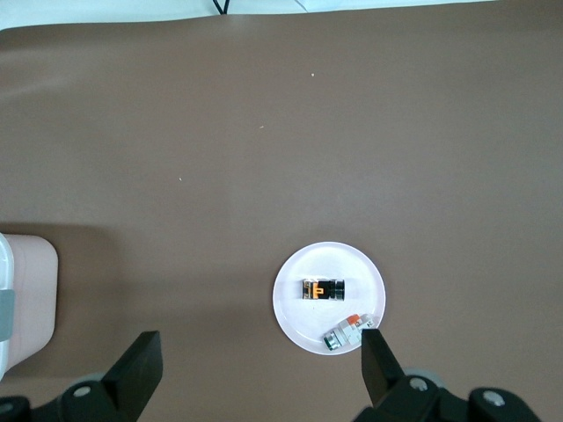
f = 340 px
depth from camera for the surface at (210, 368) ~57.2 cm.
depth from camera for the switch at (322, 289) ~54.1 cm.
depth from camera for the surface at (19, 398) ~10.1 cm.
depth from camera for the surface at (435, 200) ~58.3 cm.
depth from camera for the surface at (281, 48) ~60.4 cm.
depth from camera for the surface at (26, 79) ~61.0 cm.
